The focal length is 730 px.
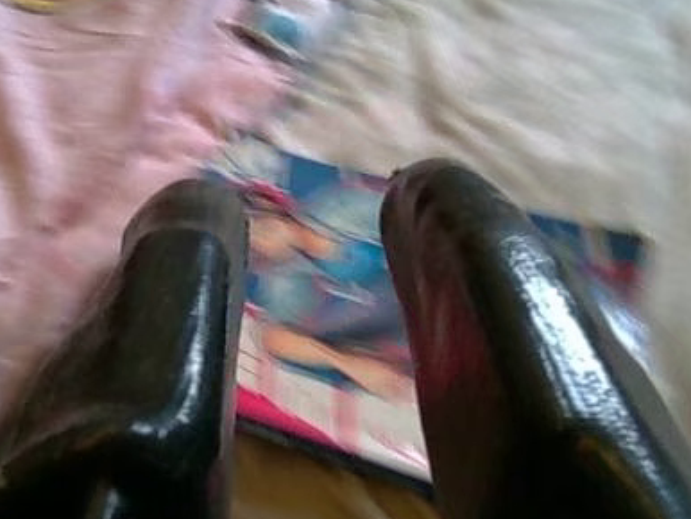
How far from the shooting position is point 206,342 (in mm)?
64

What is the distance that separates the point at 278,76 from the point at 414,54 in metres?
0.104

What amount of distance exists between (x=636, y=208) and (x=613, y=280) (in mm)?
74

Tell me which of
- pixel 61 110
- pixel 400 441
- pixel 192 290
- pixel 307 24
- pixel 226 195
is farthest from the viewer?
pixel 307 24

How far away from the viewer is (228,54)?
1.343ft

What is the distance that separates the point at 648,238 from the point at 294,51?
0.729 ft

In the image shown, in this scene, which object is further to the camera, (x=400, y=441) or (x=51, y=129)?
(x=51, y=129)

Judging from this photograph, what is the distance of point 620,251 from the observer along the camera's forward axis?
0.329 m

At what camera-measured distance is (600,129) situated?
422mm

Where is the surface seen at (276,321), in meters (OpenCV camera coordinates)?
(-0.030, 0.026, 0.296)

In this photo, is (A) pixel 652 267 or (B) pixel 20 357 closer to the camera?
(B) pixel 20 357

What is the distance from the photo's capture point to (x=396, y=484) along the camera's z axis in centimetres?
25.8

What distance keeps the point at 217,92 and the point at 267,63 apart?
1.65 inches

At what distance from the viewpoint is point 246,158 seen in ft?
1.196

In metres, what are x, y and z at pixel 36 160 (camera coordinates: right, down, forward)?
(-0.152, -0.049, 0.342)

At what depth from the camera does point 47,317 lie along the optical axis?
277 mm

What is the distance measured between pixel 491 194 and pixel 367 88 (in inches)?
14.47

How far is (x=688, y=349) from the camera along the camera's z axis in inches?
12.38

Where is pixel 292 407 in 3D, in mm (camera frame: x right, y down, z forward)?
(-21, 56, 268)

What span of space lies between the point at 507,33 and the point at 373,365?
0.302 metres

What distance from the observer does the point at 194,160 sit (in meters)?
0.350

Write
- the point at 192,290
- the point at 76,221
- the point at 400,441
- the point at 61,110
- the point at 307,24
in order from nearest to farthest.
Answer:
1. the point at 192,290
2. the point at 400,441
3. the point at 76,221
4. the point at 61,110
5. the point at 307,24
